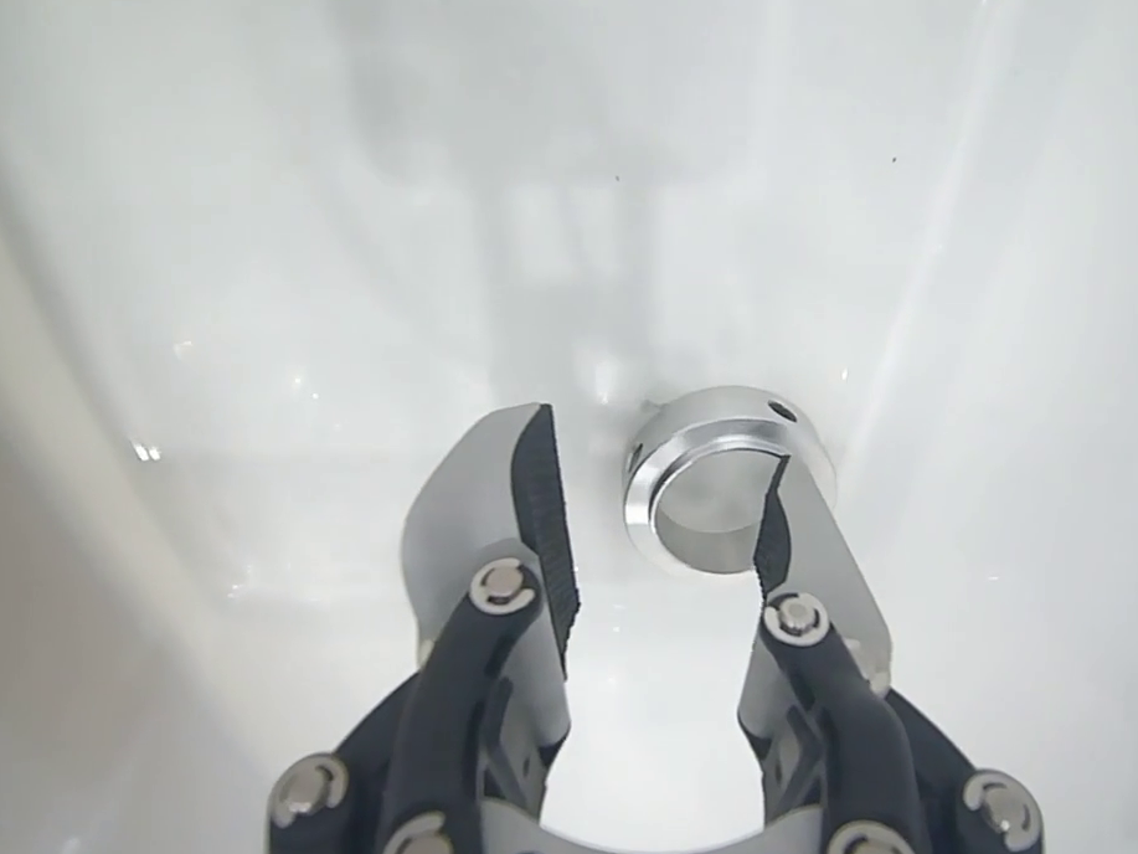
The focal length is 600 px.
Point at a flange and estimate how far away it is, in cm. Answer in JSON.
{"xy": [698, 469], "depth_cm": 12.9}
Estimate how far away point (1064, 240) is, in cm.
11.0
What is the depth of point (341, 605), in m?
0.163
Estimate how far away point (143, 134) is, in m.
0.091
